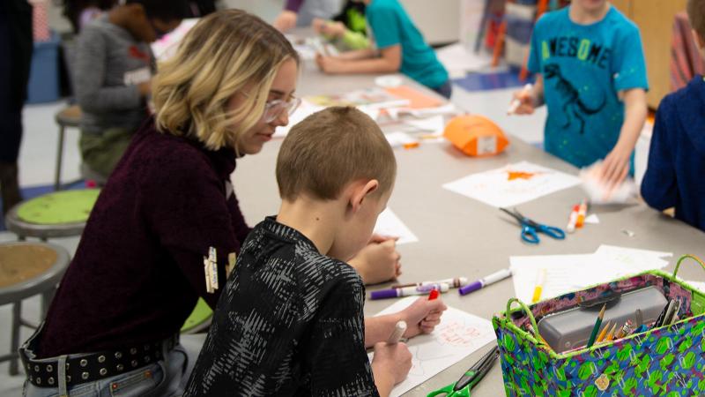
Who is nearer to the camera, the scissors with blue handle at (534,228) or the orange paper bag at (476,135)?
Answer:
The scissors with blue handle is nearer the lens.
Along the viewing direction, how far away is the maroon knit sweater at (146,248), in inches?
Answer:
The camera is 78.7in from the maroon knit sweater at (146,248).
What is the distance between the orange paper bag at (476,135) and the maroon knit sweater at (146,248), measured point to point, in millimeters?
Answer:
About 1097mm apart.
